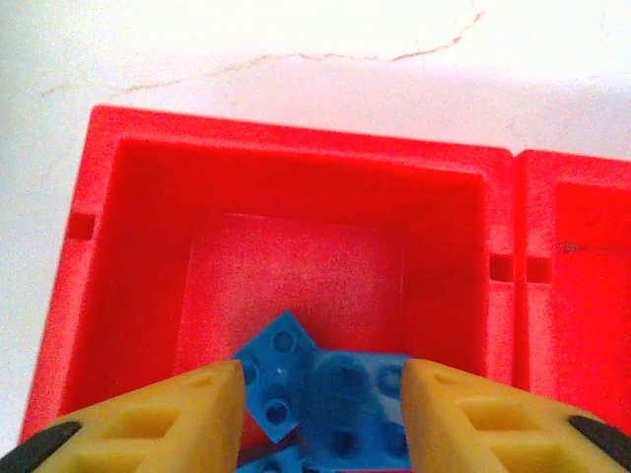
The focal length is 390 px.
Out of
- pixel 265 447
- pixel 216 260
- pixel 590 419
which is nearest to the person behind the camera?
pixel 590 419

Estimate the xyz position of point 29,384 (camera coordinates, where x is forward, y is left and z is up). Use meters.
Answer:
(0.164, 0.123, -0.064)

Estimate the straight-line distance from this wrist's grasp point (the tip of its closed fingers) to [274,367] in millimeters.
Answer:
40

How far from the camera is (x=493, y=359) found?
0.099m

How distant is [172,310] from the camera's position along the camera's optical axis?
0.157 metres

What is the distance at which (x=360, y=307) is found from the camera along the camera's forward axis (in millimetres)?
173

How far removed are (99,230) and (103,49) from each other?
5.48 inches

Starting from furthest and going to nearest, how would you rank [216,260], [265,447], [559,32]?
[559,32] → [216,260] → [265,447]

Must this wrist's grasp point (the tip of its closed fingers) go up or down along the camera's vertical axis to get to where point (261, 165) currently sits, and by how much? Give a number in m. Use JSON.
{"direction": "up", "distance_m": 0.056}

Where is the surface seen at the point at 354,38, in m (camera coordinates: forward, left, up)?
(0.199, -0.020, 0.102)

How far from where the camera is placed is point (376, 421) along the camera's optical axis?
0.114 meters

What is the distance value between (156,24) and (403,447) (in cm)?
21.7

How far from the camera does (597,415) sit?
16.9 centimetres

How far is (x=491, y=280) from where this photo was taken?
0.103 meters

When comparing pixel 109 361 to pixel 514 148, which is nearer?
pixel 109 361

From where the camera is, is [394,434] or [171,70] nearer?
[394,434]

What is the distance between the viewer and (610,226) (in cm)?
14.1

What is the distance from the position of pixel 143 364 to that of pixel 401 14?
205 millimetres

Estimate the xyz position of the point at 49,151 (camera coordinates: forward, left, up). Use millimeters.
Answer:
(182, 126, 40)

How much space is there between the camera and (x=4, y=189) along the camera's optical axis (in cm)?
17.8

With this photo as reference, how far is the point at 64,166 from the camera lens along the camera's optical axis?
0.593 ft

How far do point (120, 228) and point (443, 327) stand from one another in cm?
10.4

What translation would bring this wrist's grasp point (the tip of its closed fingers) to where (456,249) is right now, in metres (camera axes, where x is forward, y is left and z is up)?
(0.026, -0.042, 0.031)

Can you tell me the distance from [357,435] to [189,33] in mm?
197

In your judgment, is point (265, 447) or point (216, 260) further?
point (216, 260)

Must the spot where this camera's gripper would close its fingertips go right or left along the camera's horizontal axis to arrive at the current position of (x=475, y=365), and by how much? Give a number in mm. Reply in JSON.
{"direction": "right", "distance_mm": 41}

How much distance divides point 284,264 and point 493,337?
97mm
